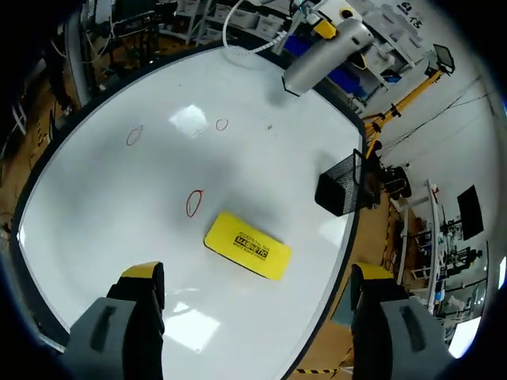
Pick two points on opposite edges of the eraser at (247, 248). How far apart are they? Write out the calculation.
Real size ≈ 5.0 cm
Endpoints: (238, 265), (258, 230)
Size in the image = sqrt((258 - 238)^2 + (265 - 230)^2) = 40 px
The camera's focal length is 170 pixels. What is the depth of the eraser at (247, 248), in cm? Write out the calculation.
Distance from the camera = focal length * real size / size in the image = 170 * 5.0 / 40 = 21.2 cm
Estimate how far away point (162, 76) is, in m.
0.270
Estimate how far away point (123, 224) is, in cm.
16.7
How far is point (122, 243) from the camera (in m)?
0.159
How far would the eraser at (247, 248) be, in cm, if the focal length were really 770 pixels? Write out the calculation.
Distance from the camera = focal length * real size / size in the image = 770 * 5.0 / 40 = 96.2 cm
